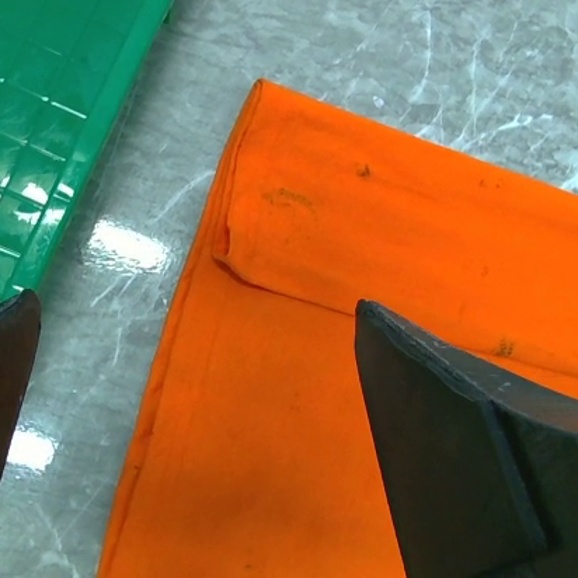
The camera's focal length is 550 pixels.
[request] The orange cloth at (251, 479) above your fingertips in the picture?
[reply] no
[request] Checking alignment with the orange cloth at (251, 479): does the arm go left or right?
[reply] right
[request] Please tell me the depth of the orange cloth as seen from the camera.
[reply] 29.5 cm
